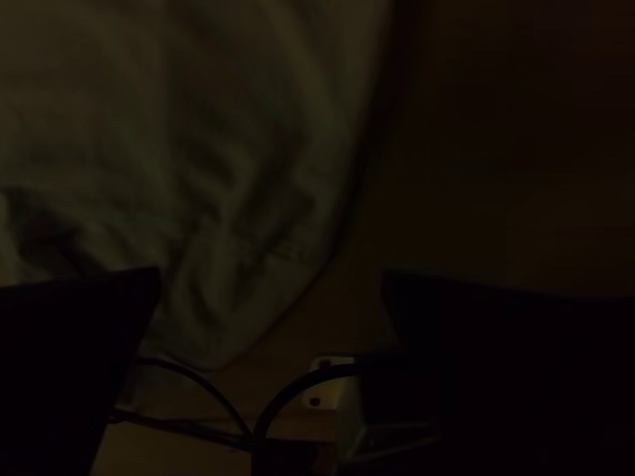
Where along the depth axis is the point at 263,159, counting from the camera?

6.2 inches

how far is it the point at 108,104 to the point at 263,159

3.2 inches

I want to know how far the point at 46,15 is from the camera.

4.6 inches

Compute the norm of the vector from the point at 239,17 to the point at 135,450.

15.1 inches

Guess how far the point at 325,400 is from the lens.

9.1 inches

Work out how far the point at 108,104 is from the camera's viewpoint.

5.6 inches

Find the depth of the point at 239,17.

5.1 inches

